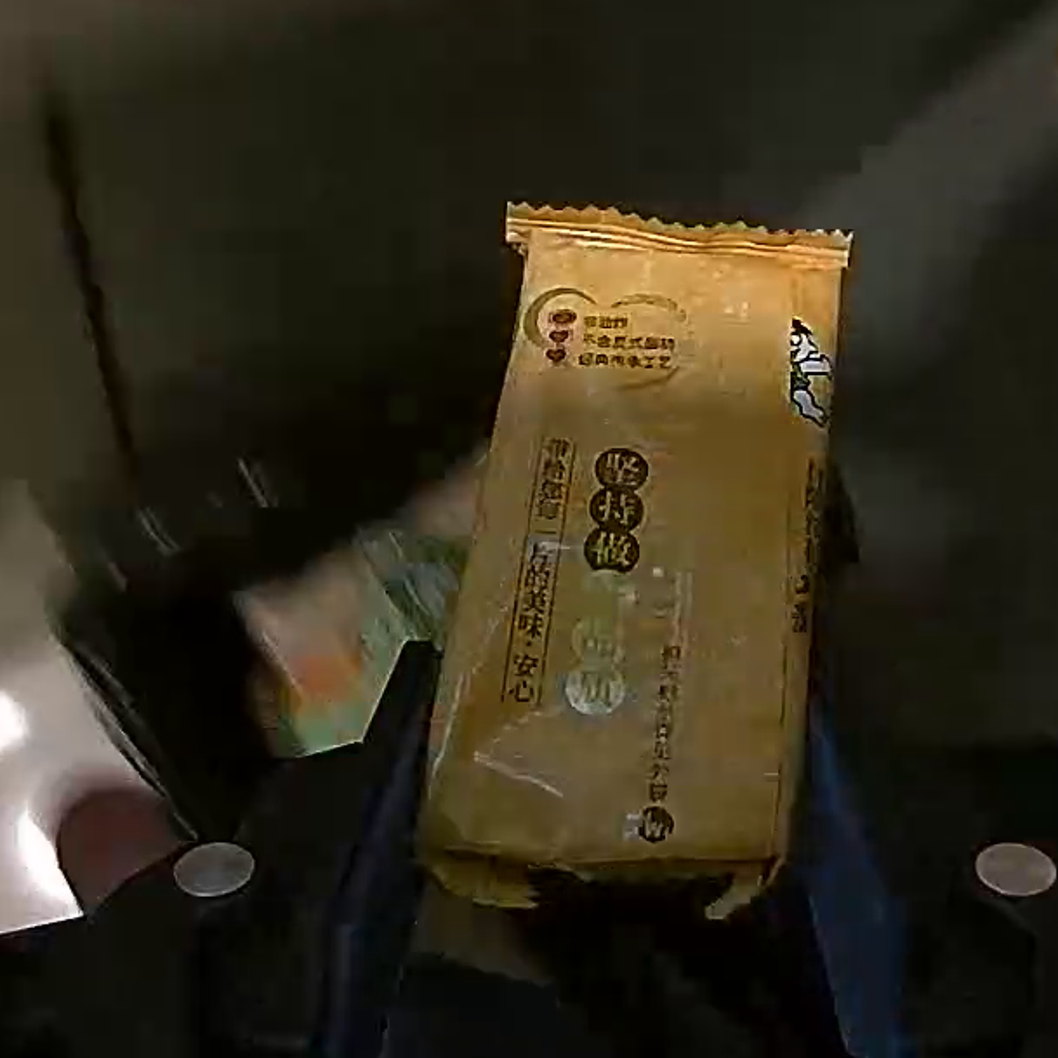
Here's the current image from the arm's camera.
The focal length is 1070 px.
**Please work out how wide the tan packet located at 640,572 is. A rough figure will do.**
roughly 36 millimetres

